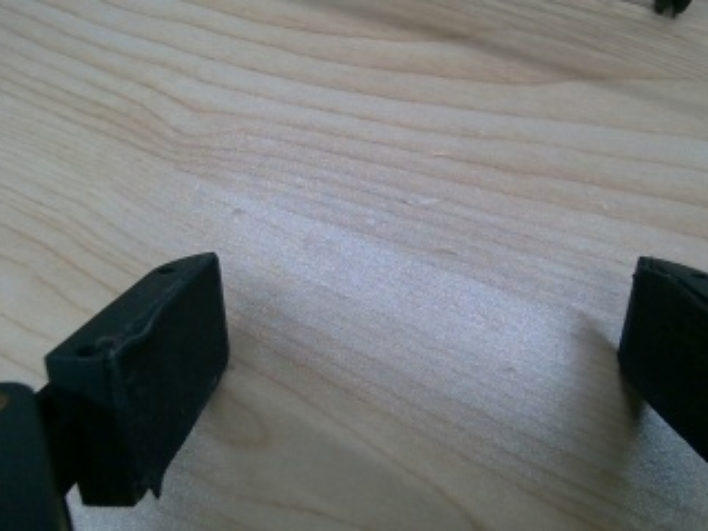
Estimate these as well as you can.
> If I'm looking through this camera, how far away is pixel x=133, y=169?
Around 0.124 m.
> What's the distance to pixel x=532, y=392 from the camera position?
Around 0.094 m.
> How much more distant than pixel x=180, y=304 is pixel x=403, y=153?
Around 0.048 m.
